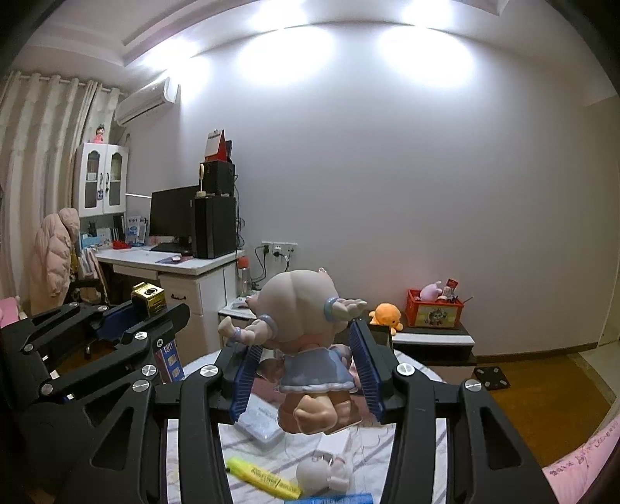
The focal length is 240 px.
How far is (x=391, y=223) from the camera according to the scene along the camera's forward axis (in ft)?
4.437

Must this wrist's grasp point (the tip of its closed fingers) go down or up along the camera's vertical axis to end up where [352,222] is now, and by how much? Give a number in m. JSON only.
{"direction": "up", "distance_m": 0.295}

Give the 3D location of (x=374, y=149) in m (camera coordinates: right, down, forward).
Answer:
(0.421, -0.697, 1.277)

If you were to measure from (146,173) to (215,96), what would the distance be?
0.946 metres

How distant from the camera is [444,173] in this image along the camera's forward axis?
1.203 metres

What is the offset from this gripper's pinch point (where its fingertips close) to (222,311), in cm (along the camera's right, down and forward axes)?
(-48.4, 22.8, 119.1)

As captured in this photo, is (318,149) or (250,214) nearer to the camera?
(318,149)

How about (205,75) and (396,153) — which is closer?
(396,153)

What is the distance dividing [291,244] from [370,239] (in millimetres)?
496

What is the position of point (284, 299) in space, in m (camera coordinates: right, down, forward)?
(-0.008, 0.013, 0.093)

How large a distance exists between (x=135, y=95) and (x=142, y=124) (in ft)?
1.111

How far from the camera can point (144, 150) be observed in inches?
66.73

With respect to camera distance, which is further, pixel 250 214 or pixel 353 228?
pixel 250 214

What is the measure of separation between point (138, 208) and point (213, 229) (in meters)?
1.233

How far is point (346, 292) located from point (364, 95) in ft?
4.236

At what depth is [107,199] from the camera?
5.401ft

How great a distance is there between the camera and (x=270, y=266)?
5.160ft

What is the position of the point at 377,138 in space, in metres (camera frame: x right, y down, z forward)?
(0.440, -0.768, 1.257)

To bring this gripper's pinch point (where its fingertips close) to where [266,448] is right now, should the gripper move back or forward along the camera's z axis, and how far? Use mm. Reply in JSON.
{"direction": "forward", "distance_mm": 126}

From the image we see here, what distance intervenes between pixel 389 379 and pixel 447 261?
1514 millimetres

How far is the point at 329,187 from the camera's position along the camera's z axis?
139.3cm

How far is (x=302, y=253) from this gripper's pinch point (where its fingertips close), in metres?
1.397

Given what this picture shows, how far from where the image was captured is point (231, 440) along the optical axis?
0.861 feet

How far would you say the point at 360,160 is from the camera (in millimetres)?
1313

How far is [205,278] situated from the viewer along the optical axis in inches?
46.64
